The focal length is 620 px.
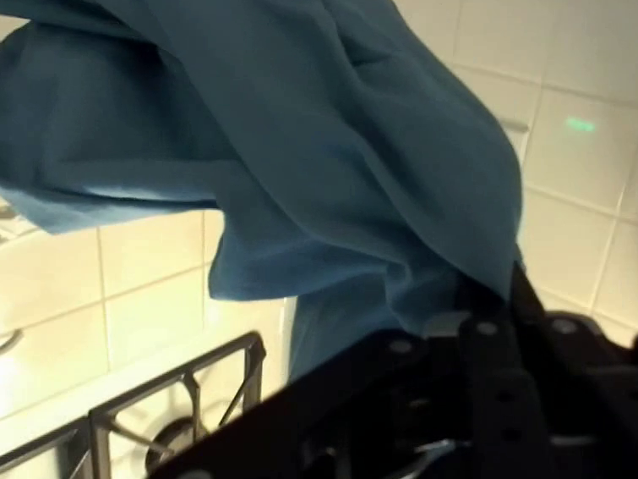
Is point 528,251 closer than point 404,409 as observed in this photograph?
No

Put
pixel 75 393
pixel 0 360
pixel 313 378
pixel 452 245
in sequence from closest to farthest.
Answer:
pixel 313 378 < pixel 452 245 < pixel 0 360 < pixel 75 393

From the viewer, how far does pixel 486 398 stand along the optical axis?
9.5 centimetres

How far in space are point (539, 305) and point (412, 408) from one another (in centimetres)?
3.9

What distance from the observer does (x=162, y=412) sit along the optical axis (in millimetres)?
727

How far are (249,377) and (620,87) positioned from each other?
557mm

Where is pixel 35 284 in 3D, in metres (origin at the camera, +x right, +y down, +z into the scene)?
(-0.238, 0.038, 0.555)

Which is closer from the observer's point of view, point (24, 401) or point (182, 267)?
point (24, 401)

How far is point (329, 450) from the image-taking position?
0.330 ft

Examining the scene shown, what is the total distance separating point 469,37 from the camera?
26.14 inches

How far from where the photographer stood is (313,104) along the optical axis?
0.148 m

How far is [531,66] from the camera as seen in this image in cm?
62.4

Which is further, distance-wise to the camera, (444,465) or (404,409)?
(404,409)

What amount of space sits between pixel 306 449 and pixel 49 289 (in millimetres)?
527

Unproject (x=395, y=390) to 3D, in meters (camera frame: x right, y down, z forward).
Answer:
(0.014, 0.027, 0.112)

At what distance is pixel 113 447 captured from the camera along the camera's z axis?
0.690 meters

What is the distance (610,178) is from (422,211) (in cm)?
52.8

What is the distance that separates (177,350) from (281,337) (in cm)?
17.2

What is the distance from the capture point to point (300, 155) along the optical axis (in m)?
0.148

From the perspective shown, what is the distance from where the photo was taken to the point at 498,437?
0.086 m

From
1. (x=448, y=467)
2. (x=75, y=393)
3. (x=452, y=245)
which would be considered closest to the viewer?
(x=448, y=467)

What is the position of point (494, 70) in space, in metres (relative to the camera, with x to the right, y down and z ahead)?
(0.191, -0.183, 0.653)

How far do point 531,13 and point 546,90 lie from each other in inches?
3.10
